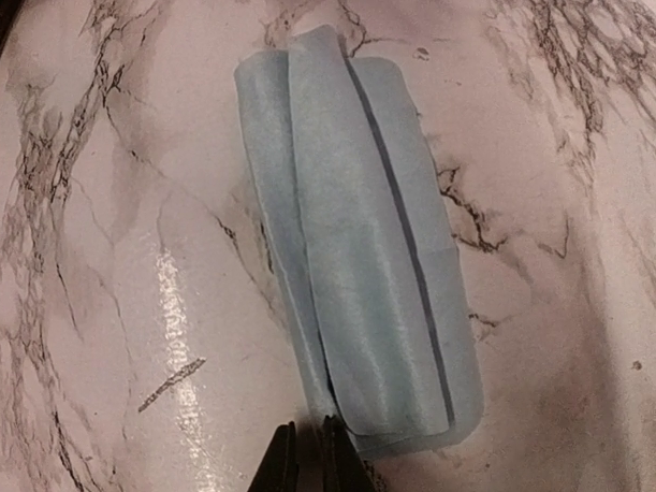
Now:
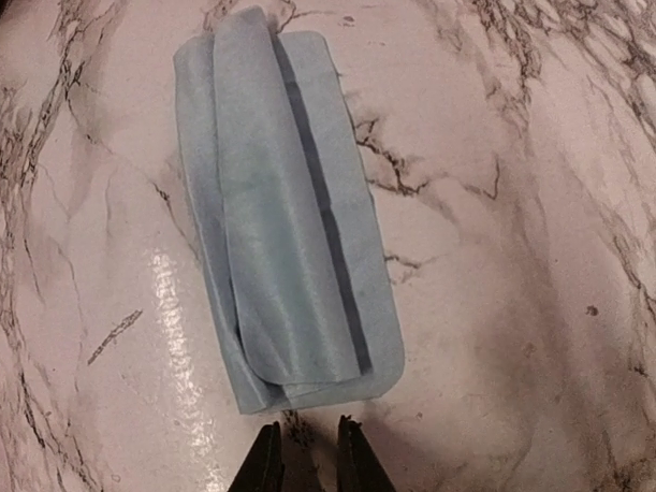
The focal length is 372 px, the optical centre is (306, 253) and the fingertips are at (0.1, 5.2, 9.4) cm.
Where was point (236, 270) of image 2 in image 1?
[324, 321]
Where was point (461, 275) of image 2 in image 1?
[531, 333]
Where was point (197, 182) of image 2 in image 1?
[277, 221]
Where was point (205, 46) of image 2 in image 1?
[274, 64]
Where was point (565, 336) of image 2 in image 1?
[614, 390]
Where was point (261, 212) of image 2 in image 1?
[351, 261]
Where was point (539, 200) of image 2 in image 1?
[600, 260]
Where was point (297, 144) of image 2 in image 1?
[387, 190]
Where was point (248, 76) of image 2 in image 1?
[330, 107]
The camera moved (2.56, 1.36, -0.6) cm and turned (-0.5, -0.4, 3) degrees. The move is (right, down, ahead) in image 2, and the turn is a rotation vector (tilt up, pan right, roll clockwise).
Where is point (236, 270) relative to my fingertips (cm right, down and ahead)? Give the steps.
In image 1: (324, 321)
Lens distortion: small
Corrected for the turn = (324, 321) rotated by (0.5, 0.4, -3) degrees = (330, 317)
Disparity in x = 330 − 236 = 94 px
Pixels from centre = 330 − 306 = 24 px
Depth = (focal length × move right − pixels from centre × move ahead) / disparity = (372 × 2.56 − 24 × (-0.6)) / 94 = (952.32 − (-14.4)) / 94 = 966.72 / 94 = 10.3 cm
Right of the camera = (x − centre x) × depth / focal length = (236 − 306) × 10.3 / 372 = -1.9 cm
Down from the camera = (y − centre y) × depth / focal length = (270 − 253) × 10.3 / 372 = 0.5 cm
Offset = (right, down, depth) − fingertips = (-1.9, 0.5, 10.3) − (0.1, 5.2, 9.4) = (-2.0, -4.7, 0.9) cm
Between the fingers? no
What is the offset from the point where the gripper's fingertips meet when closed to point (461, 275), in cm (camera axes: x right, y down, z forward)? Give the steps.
In image 1: (531, 333)
Lens distortion: too large to triangulate
Depth by eye ≈ 10.4 cm
Right of the camera ≈ 4.6 cm
Down from the camera ≈ 0.7 cm
Offset = (right, down, depth) − fingertips = (4.6, 0.7, 10.4) − (0.1, 5.2, 9.4) = (4.5, -4.5, 1.0) cm
Between the fingers? no
